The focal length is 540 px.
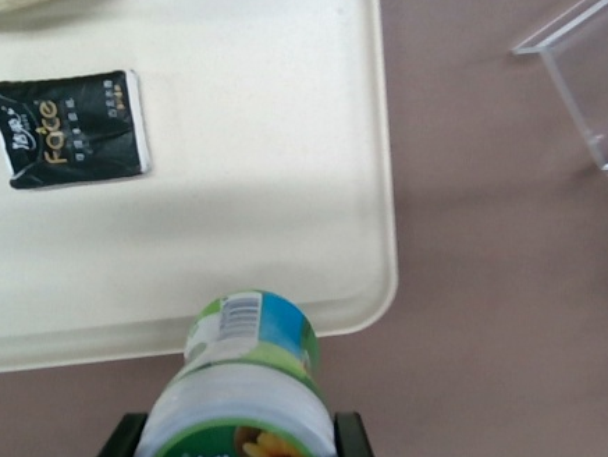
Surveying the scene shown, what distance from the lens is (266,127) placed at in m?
0.303

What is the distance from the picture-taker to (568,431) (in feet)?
1.198

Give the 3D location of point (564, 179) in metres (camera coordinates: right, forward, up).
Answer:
(0.152, 0.321, 0.029)

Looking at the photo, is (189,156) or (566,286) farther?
(566,286)

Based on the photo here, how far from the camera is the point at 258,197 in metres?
0.312

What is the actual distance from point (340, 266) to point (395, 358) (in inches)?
2.91

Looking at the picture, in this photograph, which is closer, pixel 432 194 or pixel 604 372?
pixel 432 194

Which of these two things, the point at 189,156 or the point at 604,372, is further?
the point at 604,372

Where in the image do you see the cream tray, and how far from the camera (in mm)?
(246, 264), 321 mm

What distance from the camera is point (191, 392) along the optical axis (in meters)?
0.133

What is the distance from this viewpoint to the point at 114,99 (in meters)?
0.266

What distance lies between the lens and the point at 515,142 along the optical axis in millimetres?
315

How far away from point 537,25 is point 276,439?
0.888 ft

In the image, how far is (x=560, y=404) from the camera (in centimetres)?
35.9

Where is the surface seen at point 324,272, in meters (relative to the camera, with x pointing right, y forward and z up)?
(0.012, 0.324, -0.027)

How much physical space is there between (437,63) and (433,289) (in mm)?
132

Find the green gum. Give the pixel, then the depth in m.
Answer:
(241, 449), 0.128 m

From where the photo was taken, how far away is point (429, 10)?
0.968ft

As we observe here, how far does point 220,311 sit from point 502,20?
0.225 metres
